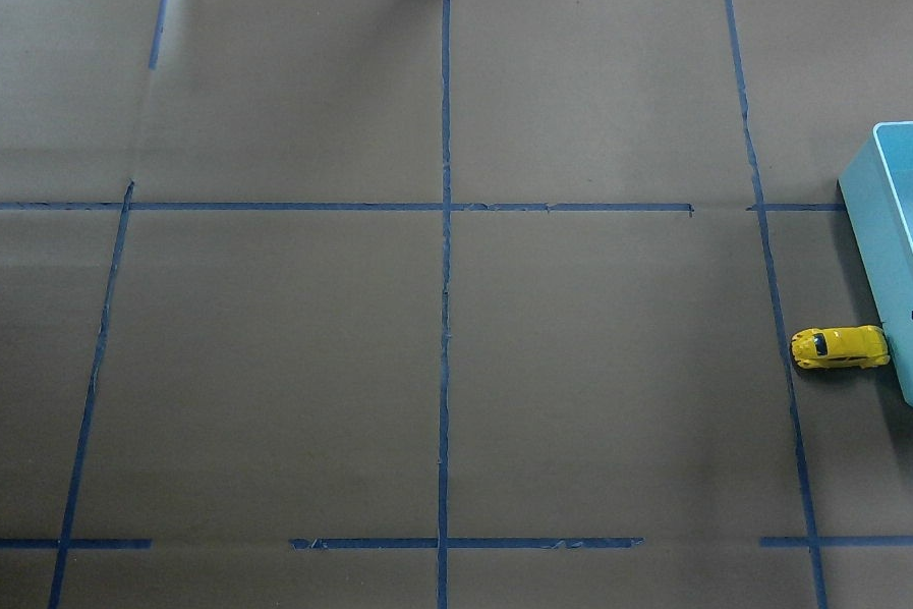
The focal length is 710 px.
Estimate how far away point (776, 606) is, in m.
0.74
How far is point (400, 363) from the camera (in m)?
0.83
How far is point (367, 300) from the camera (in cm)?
85.3
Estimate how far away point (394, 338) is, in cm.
83.8
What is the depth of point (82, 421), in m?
0.80
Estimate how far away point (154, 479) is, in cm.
77.6
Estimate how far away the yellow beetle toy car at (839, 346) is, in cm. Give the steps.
Edge pixels: (791, 349), (887, 344)
Physical span ≈ 10.7 cm
Apparent span = √((887 − 791)² + (349 − 344)²) = 96 px
Distance from the camera = focal length × physical span / apparent span = 710 × 10.7 / 96 = 79.1 cm
